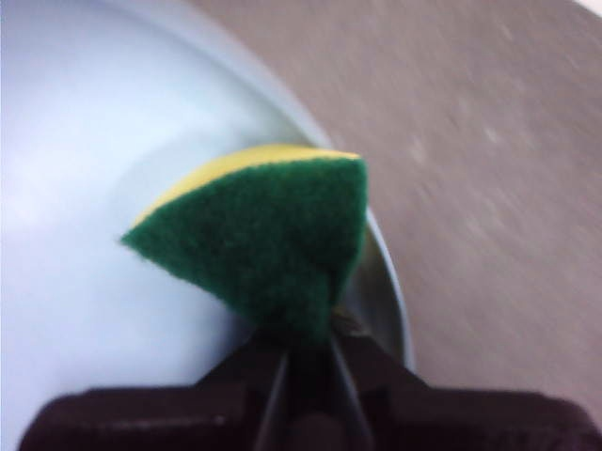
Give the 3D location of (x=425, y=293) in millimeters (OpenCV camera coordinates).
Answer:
(90, 53, 326)

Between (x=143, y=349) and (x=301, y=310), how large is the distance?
179 mm

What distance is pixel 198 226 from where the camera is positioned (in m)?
0.093

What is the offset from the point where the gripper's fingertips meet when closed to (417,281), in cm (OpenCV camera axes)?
(8.4, 1.8, 19.4)

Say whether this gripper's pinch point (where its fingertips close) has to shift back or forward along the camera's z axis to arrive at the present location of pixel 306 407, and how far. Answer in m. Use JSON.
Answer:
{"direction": "back", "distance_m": 0.028}

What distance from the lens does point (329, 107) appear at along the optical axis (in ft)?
1.223

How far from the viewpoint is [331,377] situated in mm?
95

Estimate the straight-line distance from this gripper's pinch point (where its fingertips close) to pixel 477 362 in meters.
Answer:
0.233

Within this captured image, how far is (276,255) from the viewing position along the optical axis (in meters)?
0.095

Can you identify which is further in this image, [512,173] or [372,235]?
[512,173]

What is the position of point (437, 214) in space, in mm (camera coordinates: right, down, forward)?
(109, -8, 358)

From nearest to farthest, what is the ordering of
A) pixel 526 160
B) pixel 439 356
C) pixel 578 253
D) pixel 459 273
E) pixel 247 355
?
pixel 247 355 → pixel 439 356 → pixel 459 273 → pixel 578 253 → pixel 526 160

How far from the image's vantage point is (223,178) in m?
0.093

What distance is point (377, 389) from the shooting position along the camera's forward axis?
0.072 metres

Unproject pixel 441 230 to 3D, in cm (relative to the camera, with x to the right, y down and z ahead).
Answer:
(11.1, 0.5, 35.3)

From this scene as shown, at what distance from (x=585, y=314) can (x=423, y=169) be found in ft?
0.592

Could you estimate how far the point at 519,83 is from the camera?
45.3 cm

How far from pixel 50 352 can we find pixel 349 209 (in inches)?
8.50

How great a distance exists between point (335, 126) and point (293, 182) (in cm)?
28.4

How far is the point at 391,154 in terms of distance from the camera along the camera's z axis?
370 mm

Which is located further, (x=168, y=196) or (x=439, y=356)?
(x=439, y=356)

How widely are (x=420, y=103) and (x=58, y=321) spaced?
0.341 meters

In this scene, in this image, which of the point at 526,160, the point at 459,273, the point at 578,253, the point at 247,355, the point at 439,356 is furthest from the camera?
the point at 526,160

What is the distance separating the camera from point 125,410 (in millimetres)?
54

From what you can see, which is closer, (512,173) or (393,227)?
(393,227)

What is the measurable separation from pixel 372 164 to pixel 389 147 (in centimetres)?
2.7

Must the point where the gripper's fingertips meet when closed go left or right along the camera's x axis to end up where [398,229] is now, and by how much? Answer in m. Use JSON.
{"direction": "right", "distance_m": 0.073}
